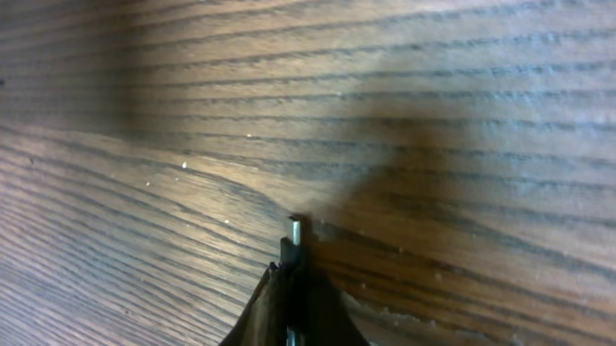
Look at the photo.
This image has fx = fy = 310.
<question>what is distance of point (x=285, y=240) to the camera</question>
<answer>Approximately 0.10 meters.</answer>
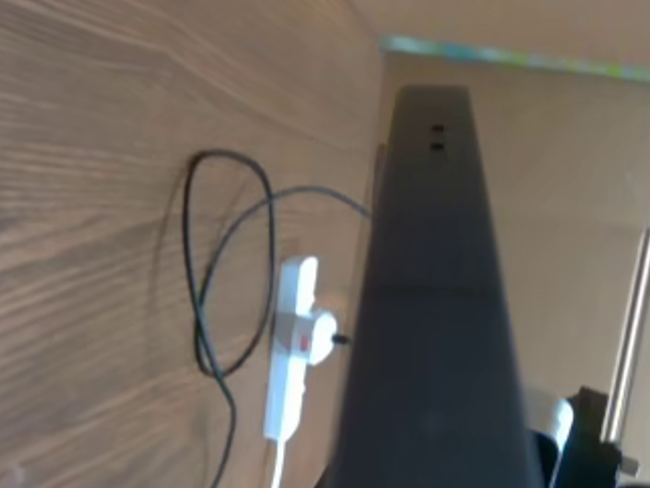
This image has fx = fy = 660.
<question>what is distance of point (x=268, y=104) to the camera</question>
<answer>Approximately 0.59 meters.</answer>
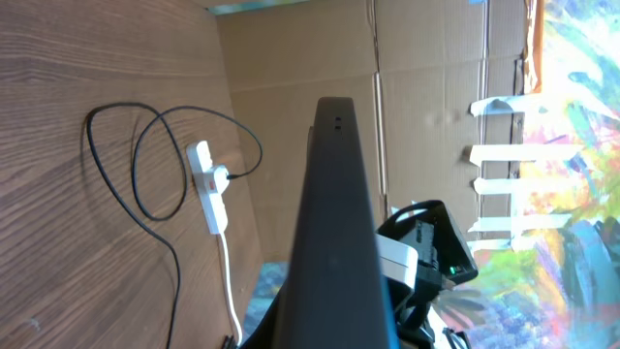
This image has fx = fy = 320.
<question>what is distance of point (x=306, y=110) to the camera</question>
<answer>Approximately 0.94 meters.</answer>
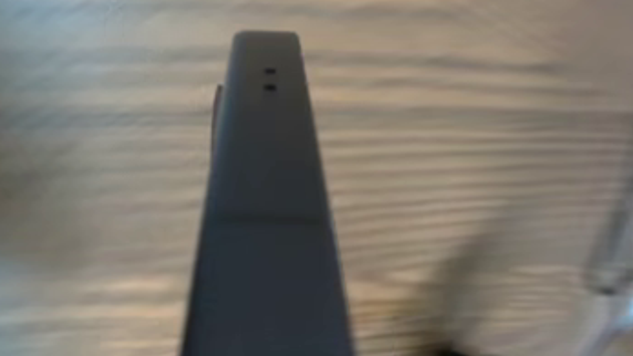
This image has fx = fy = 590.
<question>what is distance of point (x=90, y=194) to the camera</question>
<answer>Approximately 0.16 meters.</answer>
